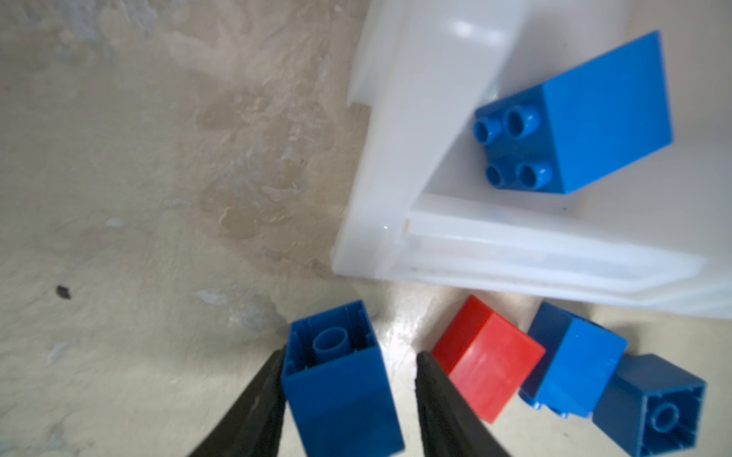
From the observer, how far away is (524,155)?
85mm

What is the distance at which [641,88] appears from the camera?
7.5 centimetres

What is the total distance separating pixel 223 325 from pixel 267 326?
1.7 centimetres

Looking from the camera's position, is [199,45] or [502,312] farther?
[502,312]

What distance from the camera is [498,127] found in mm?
89

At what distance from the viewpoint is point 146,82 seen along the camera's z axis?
0.295ft

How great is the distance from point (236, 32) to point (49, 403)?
0.152 m

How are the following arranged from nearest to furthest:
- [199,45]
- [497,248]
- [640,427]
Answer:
[497,248] < [199,45] < [640,427]

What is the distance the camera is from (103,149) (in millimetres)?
91

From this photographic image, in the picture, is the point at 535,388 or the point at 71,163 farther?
the point at 535,388

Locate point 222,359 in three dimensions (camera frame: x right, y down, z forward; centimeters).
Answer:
(-5.4, 5.4, 10.7)

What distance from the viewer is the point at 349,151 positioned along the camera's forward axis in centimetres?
10.1

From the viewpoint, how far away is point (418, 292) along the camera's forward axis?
114mm

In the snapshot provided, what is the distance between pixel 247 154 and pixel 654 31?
13.1 centimetres

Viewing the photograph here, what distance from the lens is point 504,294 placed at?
120mm

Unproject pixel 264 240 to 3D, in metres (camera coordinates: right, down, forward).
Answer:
(-0.036, 0.007, 0.102)

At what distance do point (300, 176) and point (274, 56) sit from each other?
1.63 inches
